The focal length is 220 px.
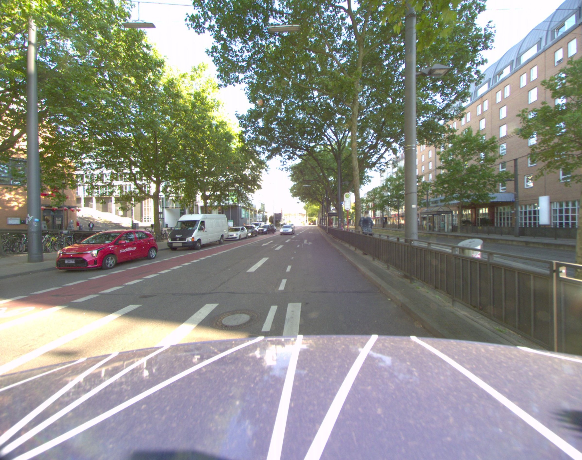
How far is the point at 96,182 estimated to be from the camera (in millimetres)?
23827

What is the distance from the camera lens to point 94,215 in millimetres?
56830

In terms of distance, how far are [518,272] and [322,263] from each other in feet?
22.6

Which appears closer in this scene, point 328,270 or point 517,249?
point 328,270

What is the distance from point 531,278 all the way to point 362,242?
23.0 ft

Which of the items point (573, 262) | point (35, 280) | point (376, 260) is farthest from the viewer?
point (573, 262)

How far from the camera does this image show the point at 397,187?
36174 mm

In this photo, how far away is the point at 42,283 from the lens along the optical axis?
743 cm

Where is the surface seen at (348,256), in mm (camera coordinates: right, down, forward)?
(2549, 1182, 9758)

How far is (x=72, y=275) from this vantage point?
853cm

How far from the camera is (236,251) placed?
1408cm

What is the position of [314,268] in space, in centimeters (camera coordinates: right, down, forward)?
(89, 141, 812)

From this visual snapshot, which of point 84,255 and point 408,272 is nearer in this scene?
point 408,272

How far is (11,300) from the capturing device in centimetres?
579

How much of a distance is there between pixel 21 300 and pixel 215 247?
38.0ft

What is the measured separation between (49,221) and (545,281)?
5044 cm

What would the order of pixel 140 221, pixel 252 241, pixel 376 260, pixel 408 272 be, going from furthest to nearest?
pixel 140 221, pixel 252 241, pixel 376 260, pixel 408 272

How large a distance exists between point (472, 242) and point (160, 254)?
2247 cm

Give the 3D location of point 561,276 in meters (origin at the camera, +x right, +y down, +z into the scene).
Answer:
(8.32, 1.43, 6.45)

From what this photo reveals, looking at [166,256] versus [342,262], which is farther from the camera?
[166,256]

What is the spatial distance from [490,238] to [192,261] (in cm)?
2150

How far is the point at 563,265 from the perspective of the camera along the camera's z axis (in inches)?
311

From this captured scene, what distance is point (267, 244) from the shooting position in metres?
18.7
